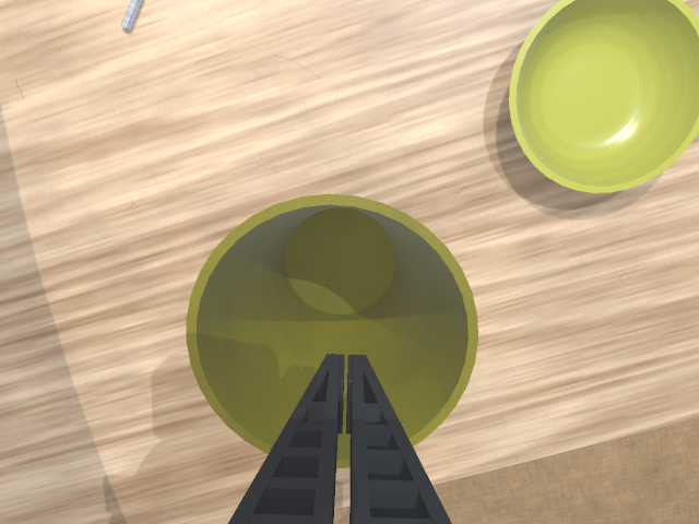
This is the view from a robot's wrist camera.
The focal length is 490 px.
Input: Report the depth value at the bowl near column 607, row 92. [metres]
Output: Somewhere near 0.226 metres.
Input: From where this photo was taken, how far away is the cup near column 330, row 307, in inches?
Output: 9.9 inches from the camera.
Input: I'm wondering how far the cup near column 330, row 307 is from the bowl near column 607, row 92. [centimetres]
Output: 16.5 centimetres
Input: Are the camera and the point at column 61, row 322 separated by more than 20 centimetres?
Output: Yes
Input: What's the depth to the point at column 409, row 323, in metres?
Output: 0.204 metres.
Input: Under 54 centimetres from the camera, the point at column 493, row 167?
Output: Yes
